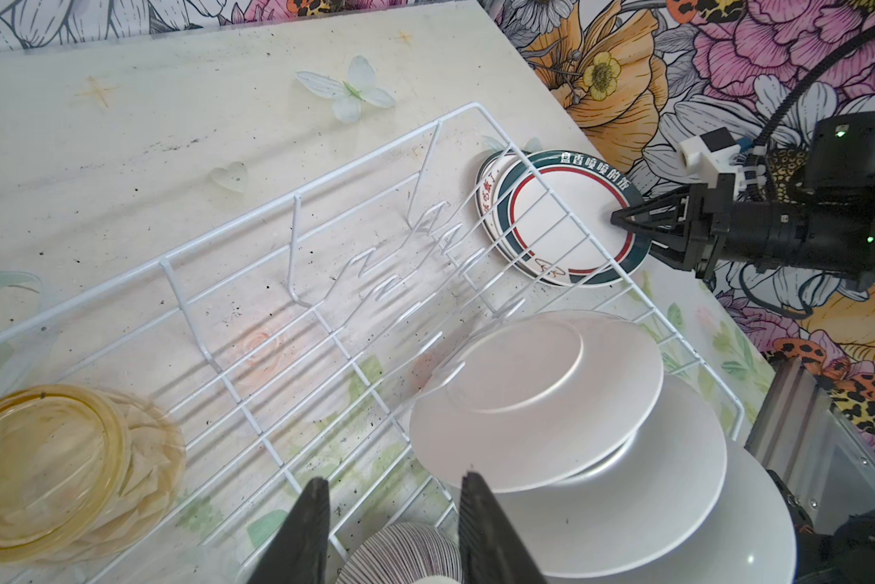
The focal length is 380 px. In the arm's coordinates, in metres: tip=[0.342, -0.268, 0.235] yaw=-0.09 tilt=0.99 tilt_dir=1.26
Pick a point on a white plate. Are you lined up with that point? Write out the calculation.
White plate: at (598, 524)
Going straight down, the gripper lands at: (296, 501)
Gap right in the image ≈ 0.148 m
Gap up in the image ≈ -0.012 m
Image right, in the arm's axes = (cos(yaw), sin(yaw)) = (cos(-0.09), sin(-0.09)) = (0.996, -0.090)
Image up, in the arm's axes = (-sin(yaw), cos(yaw)) = (0.090, 0.996)
Move = gap right × image right + gap up × image up = 0.148 × (0.996, -0.090) + (-0.012) × (0.090, 0.996) = (0.146, -0.025) m
Target = tip + move = (0.342, -0.268) + (0.146, -0.025) = (0.488, -0.293) m
Distance to move = √(0.146² + (-0.025)²) = 0.148 m
Lined up (within 0.02 m)? 0.148 ≥ 0.02, so no
